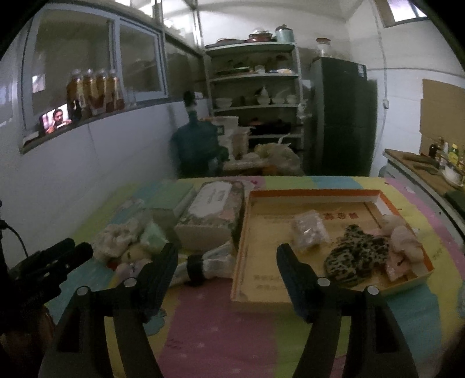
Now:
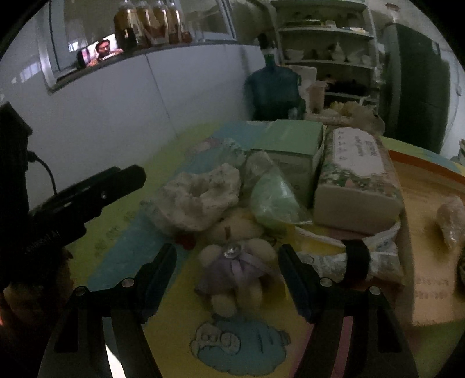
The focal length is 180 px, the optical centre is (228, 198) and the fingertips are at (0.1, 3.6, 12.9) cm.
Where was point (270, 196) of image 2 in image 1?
[147, 236]
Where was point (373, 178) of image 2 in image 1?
[207, 216]
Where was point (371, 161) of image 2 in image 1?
[214, 205]
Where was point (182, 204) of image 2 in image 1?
[107, 242]
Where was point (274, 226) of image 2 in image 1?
[153, 252]
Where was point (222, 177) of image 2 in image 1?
[128, 226]
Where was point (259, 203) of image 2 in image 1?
[143, 239]
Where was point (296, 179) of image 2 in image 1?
[169, 224]
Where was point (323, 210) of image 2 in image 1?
[183, 240]
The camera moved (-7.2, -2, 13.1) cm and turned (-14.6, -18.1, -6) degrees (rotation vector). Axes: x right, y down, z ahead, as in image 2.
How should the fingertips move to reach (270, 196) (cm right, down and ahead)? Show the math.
Match in image 1: (147, 236)
Lens distortion: too large to triangulate
Estimated depth ~ 13.5 cm
Right of the camera = (x - centre x) * depth / focal length = (270 - 228) * 13.5 / 180 = 3.1 cm
Down from the camera = (y - centre y) * depth / focal length = (196 - 198) * 13.5 / 180 = -0.1 cm
From the fingertips = (right, down, depth) - fingertips = (3.1, -0.1, 13.5) - (0.1, 3.6, 12.9) = (3.0, -3.7, 0.6) cm
Would the fingertips close on that exact spot? no
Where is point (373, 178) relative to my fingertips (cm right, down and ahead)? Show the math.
Match in image 1: (207, 216)
Lens distortion: too large to triangulate
Estimated depth ~ 11.5 cm
Right of the camera ~ 12.4 cm
Down from the camera ~ -1.8 cm
From the fingertips = (right, down, depth) - fingertips = (12.4, -1.8, 11.5) - (0.1, 3.6, 12.9) = (12.3, -5.4, -1.4) cm
Would the fingertips close on that exact spot? no
